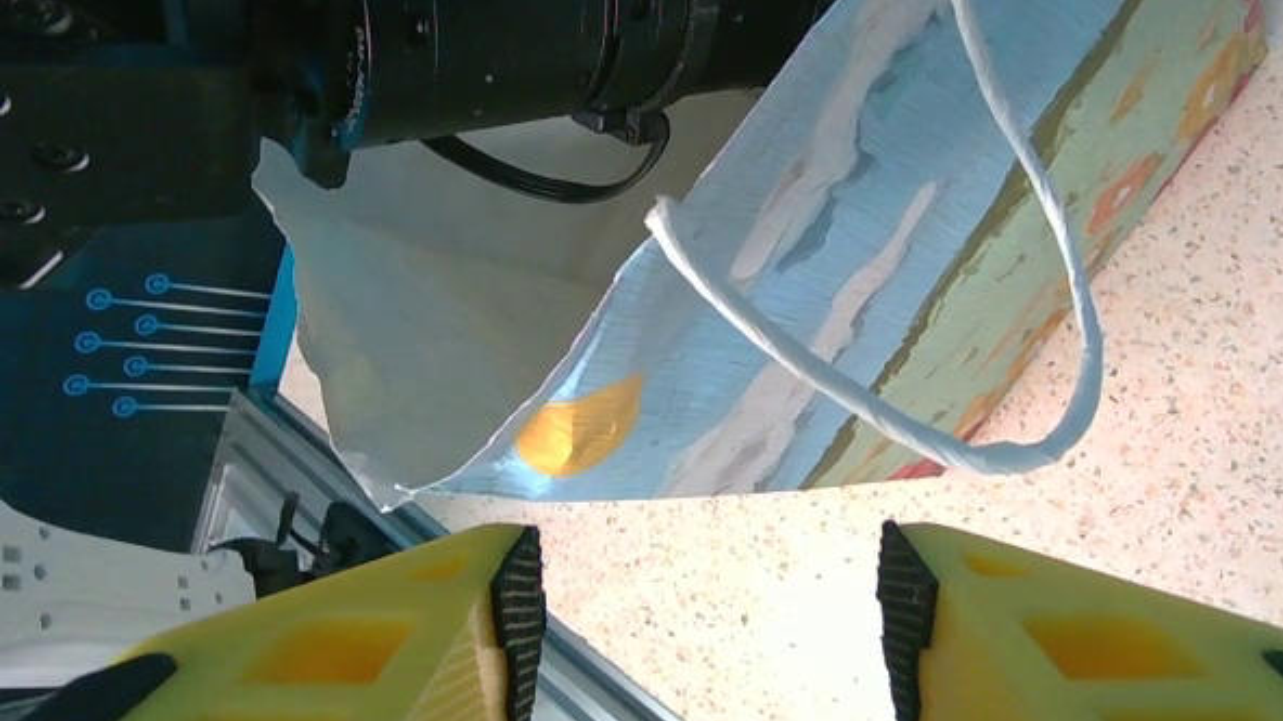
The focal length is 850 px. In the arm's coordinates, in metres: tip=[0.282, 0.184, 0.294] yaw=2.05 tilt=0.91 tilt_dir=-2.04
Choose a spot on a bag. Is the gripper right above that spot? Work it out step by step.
Bag: at (846, 293)
Where the gripper would land: (1171, 481)
Error right in the image ≈ -0.030 m
Error up in the image ≈ 0.047 m
Image right, in the arm's axes = (cos(yaw), sin(yaw)) = (cos(2.05), sin(2.05)) = (-0.461, 0.887)
Image up, in the arm's axes = (-sin(yaw), cos(yaw)) = (-0.887, -0.461)
Move = error right × image right + error up × image up = -0.030 × (-0.461, 0.887) + 0.047 × (-0.887, -0.461) = (-0.028, -0.048) m
Goal = tip + move = (0.282, 0.184) + (-0.028, -0.048) = (0.254, 0.136) m
Length of the move = √((-0.028)² + (-0.048)²) = 0.056 m
Lined up (within 0.02 m)? 0.056 ≥ 0.02, so no
